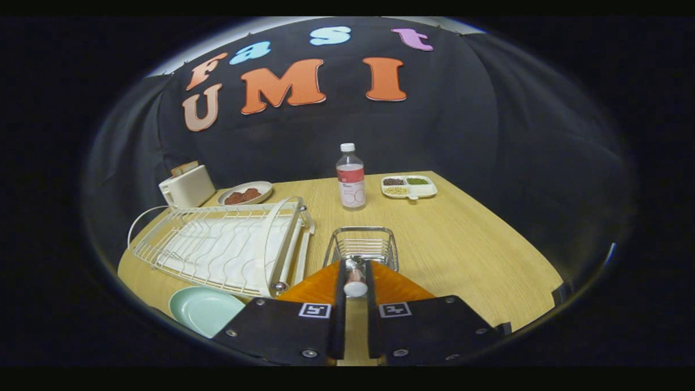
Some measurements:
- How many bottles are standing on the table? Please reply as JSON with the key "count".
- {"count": 1}
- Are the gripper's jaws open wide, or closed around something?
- Closed around something
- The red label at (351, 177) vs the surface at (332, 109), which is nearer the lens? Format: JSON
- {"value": "red label at (351, 177)"}
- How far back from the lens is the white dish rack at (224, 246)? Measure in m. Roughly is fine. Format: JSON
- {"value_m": 0.32}
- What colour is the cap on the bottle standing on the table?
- White
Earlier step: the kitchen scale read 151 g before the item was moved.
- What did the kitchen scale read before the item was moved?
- 151 g
